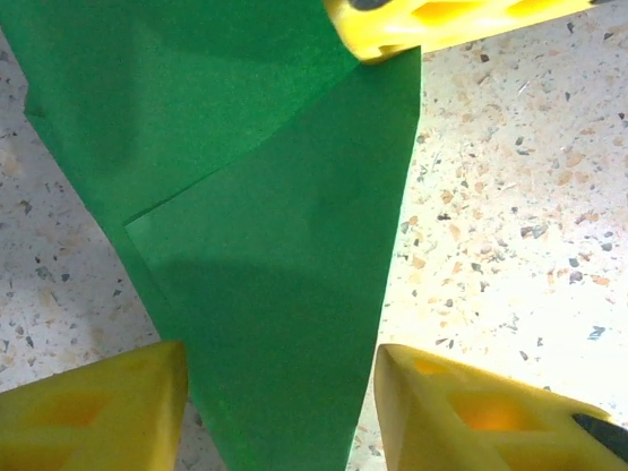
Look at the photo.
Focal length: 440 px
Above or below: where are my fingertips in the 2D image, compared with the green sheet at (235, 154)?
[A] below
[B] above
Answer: A
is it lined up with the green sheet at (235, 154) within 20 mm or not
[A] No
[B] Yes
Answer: A
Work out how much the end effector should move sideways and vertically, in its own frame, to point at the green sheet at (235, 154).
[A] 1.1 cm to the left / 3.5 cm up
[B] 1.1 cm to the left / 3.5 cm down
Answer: A
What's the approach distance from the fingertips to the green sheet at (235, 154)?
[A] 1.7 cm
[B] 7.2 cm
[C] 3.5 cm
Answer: C
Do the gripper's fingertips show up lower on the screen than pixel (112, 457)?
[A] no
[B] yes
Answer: A
